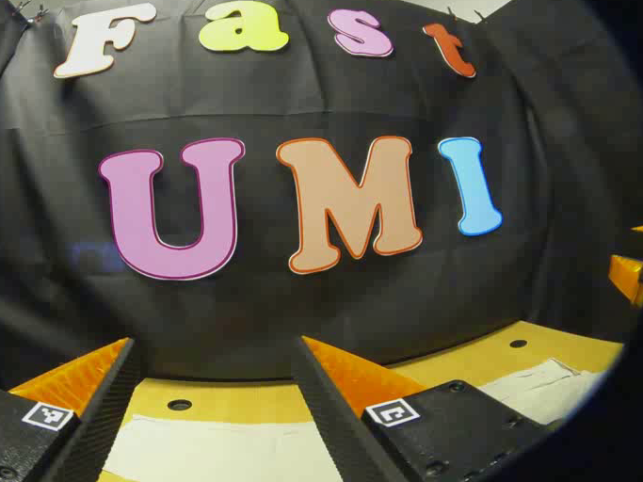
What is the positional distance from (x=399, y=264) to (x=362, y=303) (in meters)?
0.13

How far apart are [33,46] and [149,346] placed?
1.09 m

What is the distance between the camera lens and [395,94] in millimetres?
701

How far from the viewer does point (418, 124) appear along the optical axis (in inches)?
28.23

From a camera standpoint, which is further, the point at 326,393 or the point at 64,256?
the point at 64,256

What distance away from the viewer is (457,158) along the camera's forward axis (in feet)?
2.44

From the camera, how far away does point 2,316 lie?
0.39m

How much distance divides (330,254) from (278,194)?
180 millimetres

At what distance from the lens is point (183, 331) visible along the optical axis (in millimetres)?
563

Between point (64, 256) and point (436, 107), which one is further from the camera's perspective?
point (436, 107)

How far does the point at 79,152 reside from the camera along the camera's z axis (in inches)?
18.32

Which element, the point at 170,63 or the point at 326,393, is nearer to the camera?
the point at 326,393

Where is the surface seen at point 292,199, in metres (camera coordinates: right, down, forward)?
(-0.058, -0.096, 0.602)

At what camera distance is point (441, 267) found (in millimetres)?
729

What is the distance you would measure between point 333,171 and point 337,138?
0.09 m

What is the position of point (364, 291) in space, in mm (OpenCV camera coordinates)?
(102, 127, 673)

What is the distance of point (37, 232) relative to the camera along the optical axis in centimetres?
43.6

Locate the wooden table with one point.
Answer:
(459, 369)
